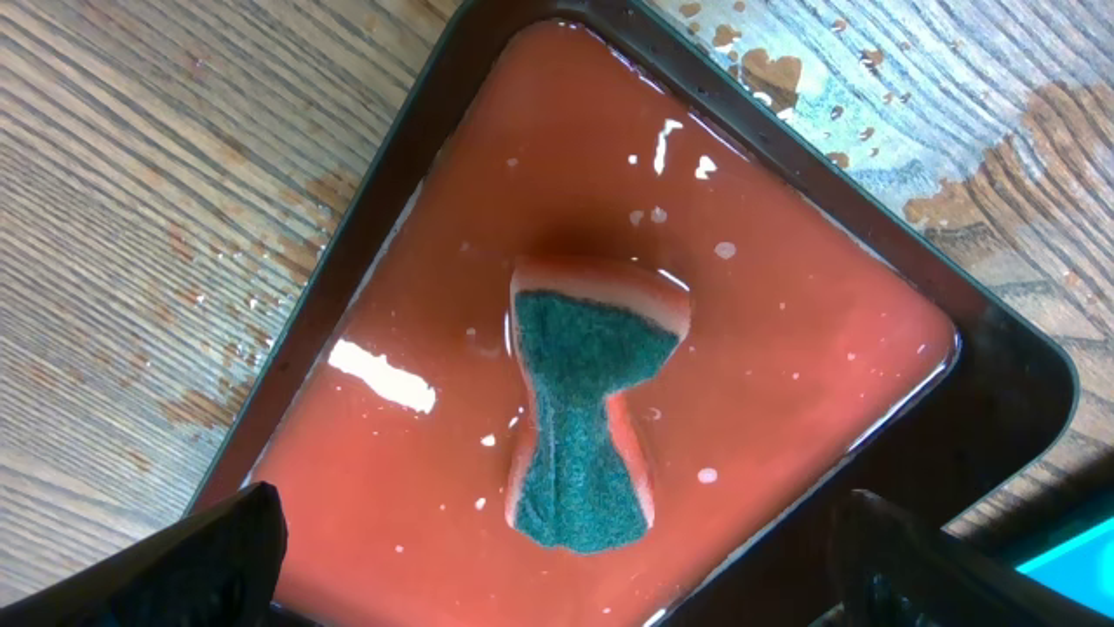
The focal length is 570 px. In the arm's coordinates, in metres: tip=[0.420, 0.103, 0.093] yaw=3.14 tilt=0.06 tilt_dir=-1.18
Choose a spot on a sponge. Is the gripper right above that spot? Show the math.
Sponge: at (601, 312)
Going straight down, the gripper lands at: (561, 342)
Gap right in the picture: about 0.010 m
Gap up in the picture: about 0.010 m
Picture right, in the arm's axes = (cos(yaw), sin(yaw)) = (cos(3.14), sin(3.14)) = (-1.000, 0.002)
Picture up, in the arm's axes = (-sin(yaw), cos(yaw)) = (-0.002, -1.000)
Move = gap right * picture right + gap up * picture up = 0.010 * (-1.000, 0.002) + 0.010 * (-0.002, -1.000) = (-0.010, -0.010) m
Goal = tip + move = (0.420, 0.103) + (-0.010, -0.010) = (0.410, 0.093) m
Length of the move = sqrt((-0.010)^2 + (-0.010)^2) = 0.014 m
Lined up (within 0.02 m)? 0.014 < 0.02, so yes
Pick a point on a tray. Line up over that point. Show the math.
Tray: at (972, 432)
Going straight down, the gripper lands at: (561, 342)
Gap right in the picture: about 0.124 m
Gap up in the picture: about -0.029 m
Picture right, in the arm's axes = (cos(yaw), sin(yaw)) = (cos(3.14), sin(3.14)) = (-1.000, 0.002)
Picture up, in the arm's axes = (-sin(yaw), cos(yaw)) = (-0.002, -1.000)
Move = gap right * picture right + gap up * picture up = 0.124 * (-1.000, 0.002) + (-0.029) * (-0.002, -1.000) = (-0.124, 0.029) m
Goal = tip + move = (0.420, 0.103) + (-0.124, 0.029) = (0.296, 0.132) m
Length of the move = sqrt((-0.124)^2 + 0.029^2) = 0.127 m
Lined up to begin with (within 0.02 m)? 0.127 >= 0.02, so no
